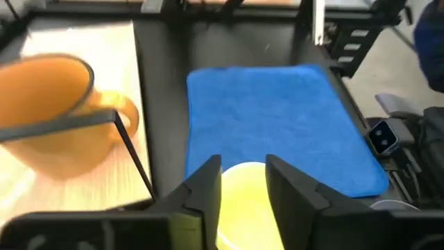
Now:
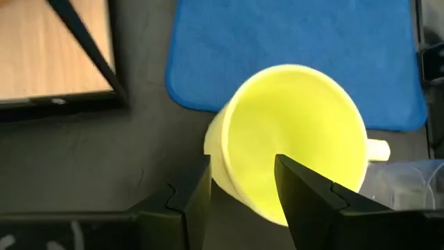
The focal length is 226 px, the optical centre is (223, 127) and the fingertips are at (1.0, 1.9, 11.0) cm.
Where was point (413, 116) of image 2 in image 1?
[378, 182]
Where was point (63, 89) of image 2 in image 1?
[124, 201]
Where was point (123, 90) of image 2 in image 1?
[155, 196]
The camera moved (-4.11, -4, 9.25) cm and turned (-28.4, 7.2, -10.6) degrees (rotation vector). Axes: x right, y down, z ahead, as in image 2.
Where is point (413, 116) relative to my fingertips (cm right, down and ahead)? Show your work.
Match in image 1: (378, 182)
Lens distortion: small
Without the rotation = (378, 182) rotated by (28.4, -7.2, 10.6) degrees = (335, 91)
Shift in x = 335 - 413 = -78 px
Pixels from centre = 335 - 223 = 112 px
Depth = (focal length × move right - pixels from centre × move ahead) / shift = (226 × (-4.11) - 112 × 9.25) / (-78) = (-928.86 - 1036) / (-78) = -1964.86 / (-78) = 25.2 cm
Right of the camera ≈ 21.5 cm
Down from the camera ≈ -1.3 cm
From the fingertips = (right, down, depth) - fingertips = (21.5, -1.3, 25.2) - (1.0, 1.9, 11.0) = (20.5, -3.2, 14.2) cm
Is that point where the fingertips would close? no
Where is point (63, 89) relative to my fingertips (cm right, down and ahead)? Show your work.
Match in image 1: (124, 201)
Lens distortion: small
Without the rotation = (124, 201) rotated by (28.4, -7.2, 10.6) degrees = (88, 64)
Shift in x = 88 - 63 = 25 px
Pixels from centre = 88 - 223 = -135 px
Depth = (focal length × move right - pixels from centre × move ahead) / shift = (226 × (-4.11) - (-135) × 9.25) / 25 = (-928.86 - (-1248.75)) / 25 = 319.89 / 25 = 12.8 cm
Right of the camera = (x - centre x) × depth / focal length = (63 - 223) × 12.8 / 226 = -9.1 cm
Down from the camera = (y - centre y) × depth / focal length = (89 - 127) × 12.8 / 226 = -2.2 cm
From the fingertips = (right, down, depth) - fingertips = (-9.1, -2.2, 12.8) - (1.0, 1.9, 11.0) = (-10.1, -4.1, 1.8) cm
Is that point where the fingertips would close? no
